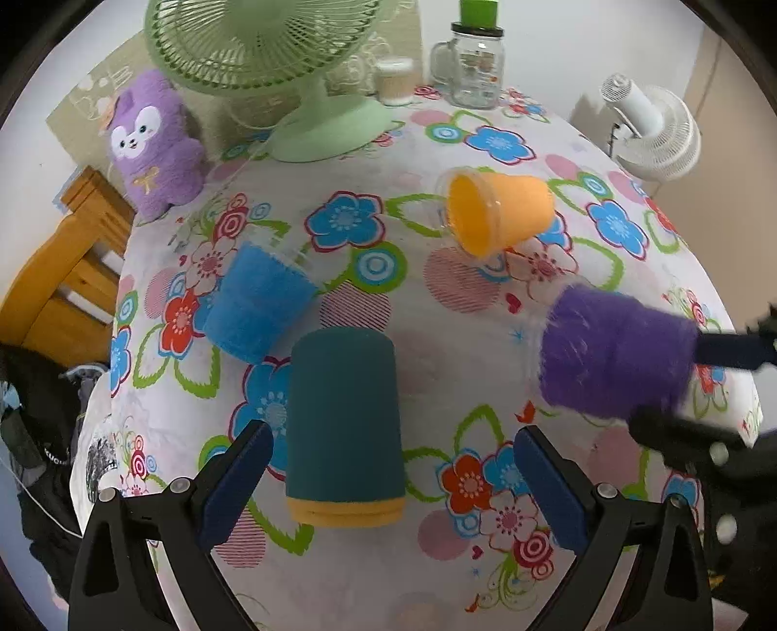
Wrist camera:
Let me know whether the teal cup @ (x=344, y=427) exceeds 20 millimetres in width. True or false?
true
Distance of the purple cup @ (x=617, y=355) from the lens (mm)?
94 millimetres
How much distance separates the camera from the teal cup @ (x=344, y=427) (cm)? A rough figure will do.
14 centimetres
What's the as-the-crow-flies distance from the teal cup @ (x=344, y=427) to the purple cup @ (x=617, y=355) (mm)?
129 millimetres
